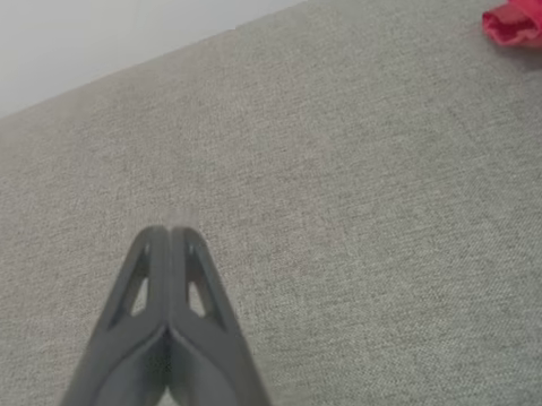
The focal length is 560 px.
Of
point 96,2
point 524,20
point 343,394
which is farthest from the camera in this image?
point 96,2

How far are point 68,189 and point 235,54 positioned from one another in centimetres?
13.7

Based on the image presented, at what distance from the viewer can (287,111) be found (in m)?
0.282

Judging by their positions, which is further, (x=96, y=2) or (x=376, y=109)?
(x=96, y=2)

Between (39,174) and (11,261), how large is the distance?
6.8cm

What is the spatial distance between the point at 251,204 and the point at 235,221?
1.1cm

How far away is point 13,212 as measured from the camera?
29.0 cm

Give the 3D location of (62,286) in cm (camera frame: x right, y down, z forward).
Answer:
(-9.0, 3.7, 23.7)

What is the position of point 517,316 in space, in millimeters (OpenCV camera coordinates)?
(71, 33, 185)

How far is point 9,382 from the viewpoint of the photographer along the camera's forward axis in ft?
0.694

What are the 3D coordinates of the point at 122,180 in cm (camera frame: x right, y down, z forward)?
(-7.5, -1.1, 27.9)

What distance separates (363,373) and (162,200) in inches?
4.68

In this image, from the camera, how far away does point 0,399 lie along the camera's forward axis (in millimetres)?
208

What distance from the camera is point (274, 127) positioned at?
0.274 meters

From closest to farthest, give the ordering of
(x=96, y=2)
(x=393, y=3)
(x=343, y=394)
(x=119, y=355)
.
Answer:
(x=119, y=355) < (x=343, y=394) < (x=393, y=3) < (x=96, y=2)

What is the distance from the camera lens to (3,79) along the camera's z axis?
56.7 cm

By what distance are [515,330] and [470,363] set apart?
0.017 metres

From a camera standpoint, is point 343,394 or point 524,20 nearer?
point 343,394

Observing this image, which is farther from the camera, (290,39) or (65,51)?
(65,51)

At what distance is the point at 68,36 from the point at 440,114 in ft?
1.433

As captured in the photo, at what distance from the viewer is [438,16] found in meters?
0.309

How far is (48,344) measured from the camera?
219 mm

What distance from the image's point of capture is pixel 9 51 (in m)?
0.550
